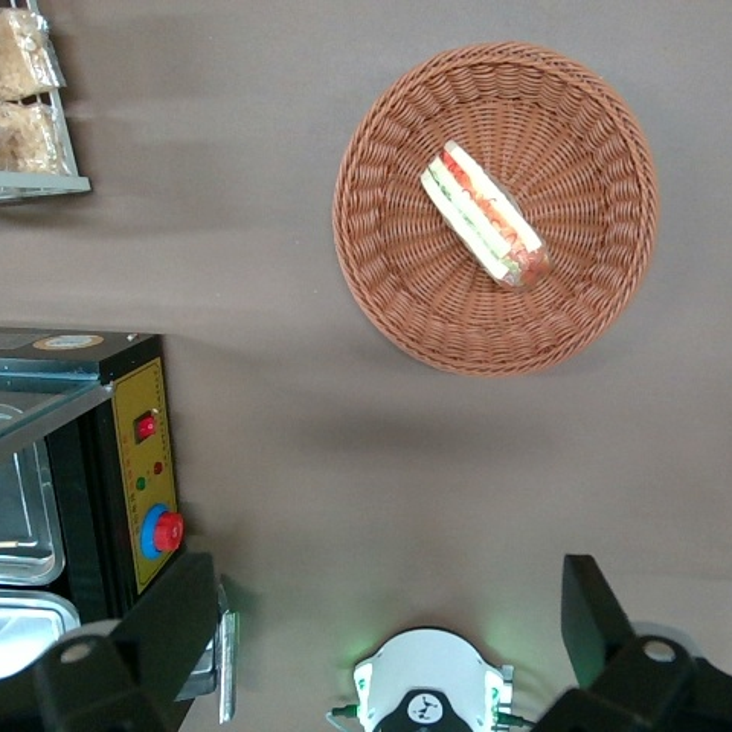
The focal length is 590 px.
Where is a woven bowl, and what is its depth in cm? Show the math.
Position in the image: (536, 118)
Opposite edges: (494, 44), (494, 374)
Apparent size = 374 - 44 = 330 px
Physical size ≈ 29.0 cm
Depth = focal length · physical size / apparent size = 590 · 29.0 / 330 = 51.8 cm
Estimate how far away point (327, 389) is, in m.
0.651
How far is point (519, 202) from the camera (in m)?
0.560
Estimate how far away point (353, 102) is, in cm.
56.6
